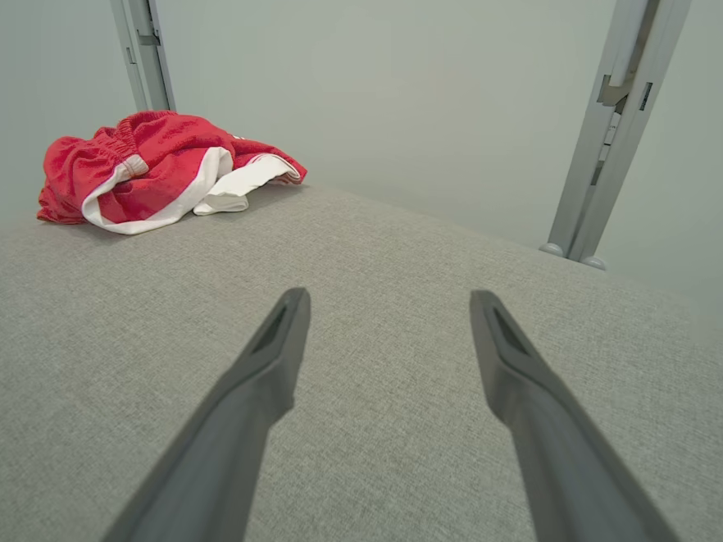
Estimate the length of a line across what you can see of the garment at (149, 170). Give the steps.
Physical size: about 24.0 cm
Edge pixels: (40, 195), (266, 144)
Size in the image = sqrt((266 - 40)^2 + (195 - 144)^2) = 232 px
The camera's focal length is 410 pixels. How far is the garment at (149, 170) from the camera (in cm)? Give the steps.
Depth = focal length * physical size / size in the image = 410 * 24.0 / 232 = 42.4 cm
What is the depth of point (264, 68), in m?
0.84
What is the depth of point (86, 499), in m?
0.19
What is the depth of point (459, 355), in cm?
25.9
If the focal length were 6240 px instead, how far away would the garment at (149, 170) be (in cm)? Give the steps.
Depth = focal length * physical size / size in the image = 6240 * 24.0 / 232 = 645.5 cm
